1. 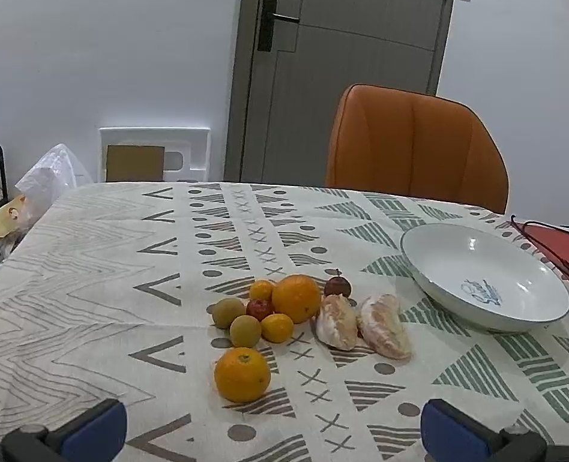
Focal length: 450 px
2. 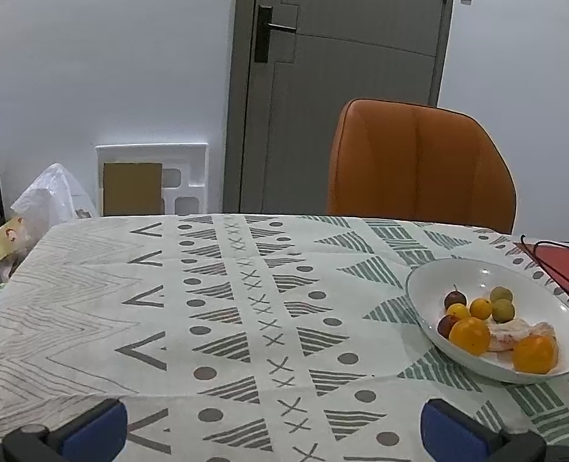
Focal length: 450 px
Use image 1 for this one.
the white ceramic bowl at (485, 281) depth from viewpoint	495 mm
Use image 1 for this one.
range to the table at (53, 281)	388 mm
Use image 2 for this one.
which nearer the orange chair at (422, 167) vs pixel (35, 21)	the orange chair at (422, 167)
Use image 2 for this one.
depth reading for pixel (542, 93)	1203 mm
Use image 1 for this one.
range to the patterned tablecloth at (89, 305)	362 mm
